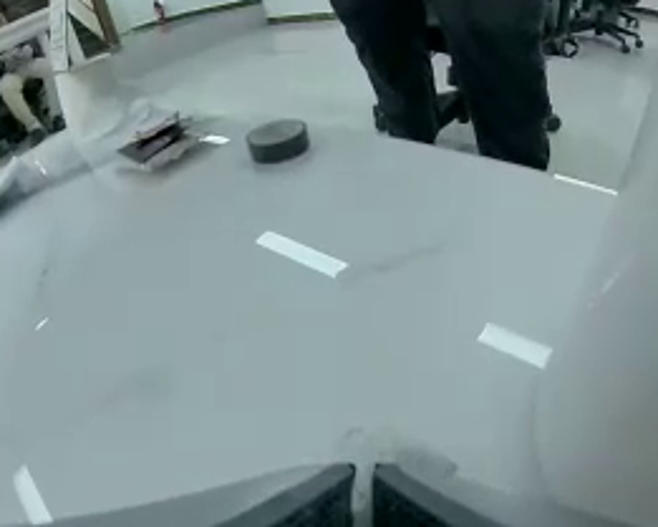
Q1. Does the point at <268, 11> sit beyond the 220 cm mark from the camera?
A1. yes

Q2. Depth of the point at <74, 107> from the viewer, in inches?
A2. 19 in

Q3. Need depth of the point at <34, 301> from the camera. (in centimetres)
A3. 26 cm

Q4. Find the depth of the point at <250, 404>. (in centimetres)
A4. 17 cm

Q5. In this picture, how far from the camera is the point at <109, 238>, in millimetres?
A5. 296 mm

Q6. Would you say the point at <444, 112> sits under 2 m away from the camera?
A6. yes

